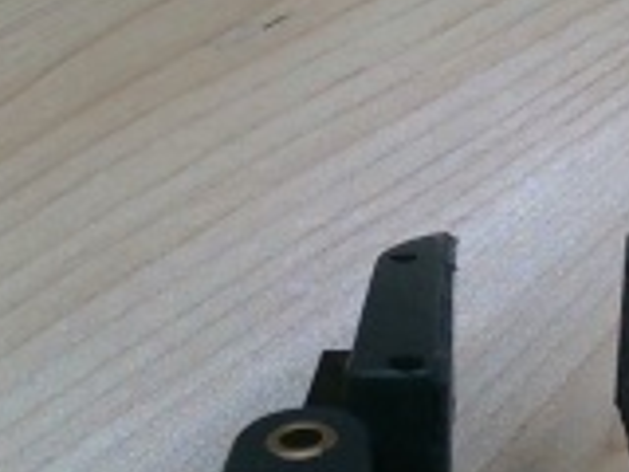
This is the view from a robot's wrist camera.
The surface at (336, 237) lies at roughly 0.151 m from the camera.
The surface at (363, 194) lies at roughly 0.156 m from the camera.
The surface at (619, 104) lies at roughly 0.162 m from the camera.
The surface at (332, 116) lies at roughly 0.166 m from the camera.
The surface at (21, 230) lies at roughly 0.158 m from the camera.
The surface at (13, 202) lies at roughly 0.162 m from the camera.
